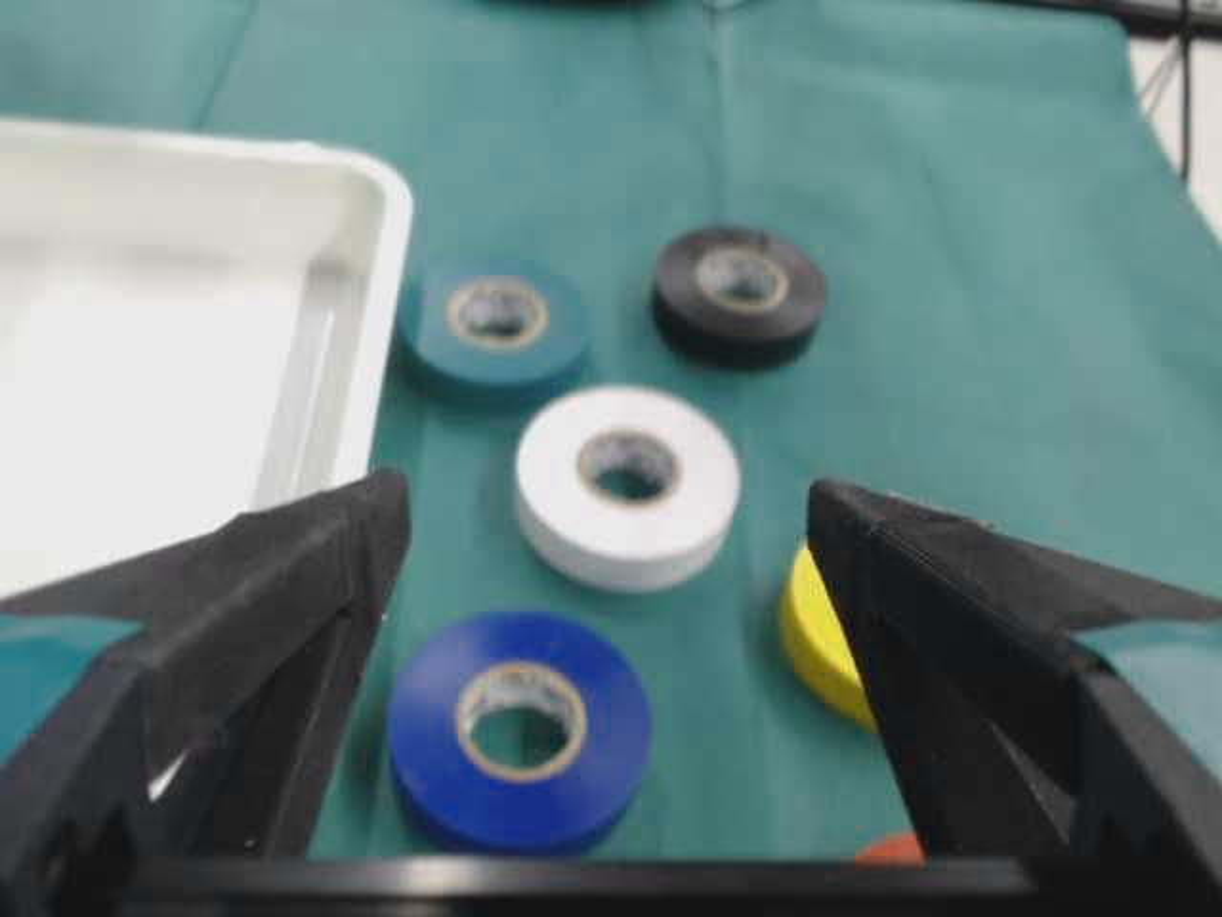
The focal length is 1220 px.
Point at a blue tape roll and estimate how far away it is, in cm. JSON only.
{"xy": [558, 807], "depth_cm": 32.8}
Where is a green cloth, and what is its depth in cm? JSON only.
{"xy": [1012, 367], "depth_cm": 50.1}
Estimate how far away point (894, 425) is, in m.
0.470
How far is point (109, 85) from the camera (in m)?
0.560
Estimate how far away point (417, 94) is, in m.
0.587
